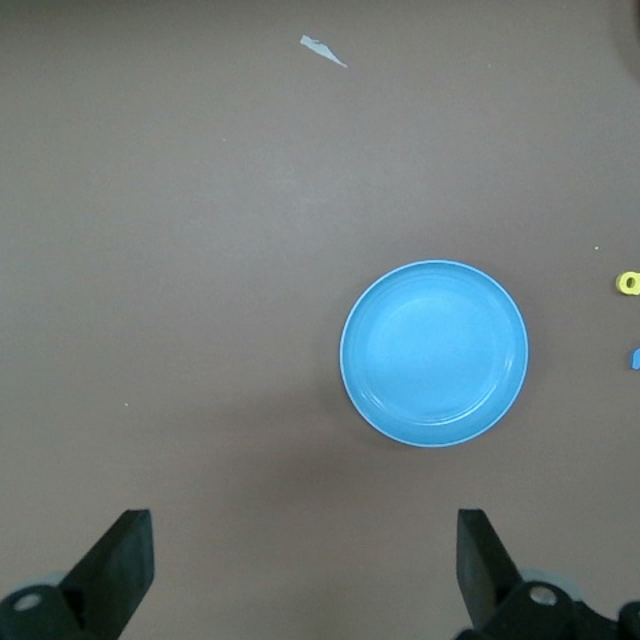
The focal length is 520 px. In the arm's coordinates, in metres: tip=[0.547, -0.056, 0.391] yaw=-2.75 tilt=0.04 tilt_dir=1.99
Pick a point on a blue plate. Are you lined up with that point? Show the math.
Blue plate: at (434, 352)
Where the gripper would land: (329, 336)
Gap right in the image ≈ 0.113 m
Gap up in the image ≈ -0.018 m
Image right, in the arm's axes = (cos(yaw), sin(yaw)) = (cos(-2.75), sin(-2.75)) = (-0.924, -0.382)
Image up, in the arm's axes = (-sin(yaw), cos(yaw)) = (0.382, -0.924)
Move = gap right × image right + gap up × image up = 0.113 × (-0.924, -0.382) + (-0.018) × (0.382, -0.924) = (-0.111, -0.027) m
Goal = tip + move = (0.547, -0.056) + (-0.111, -0.027) = (0.436, -0.083) m
Distance to move = √((-0.111)² + (-0.027)²) = 0.114 m
Lined up (within 0.02 m)? 0.114 ≥ 0.02, so no
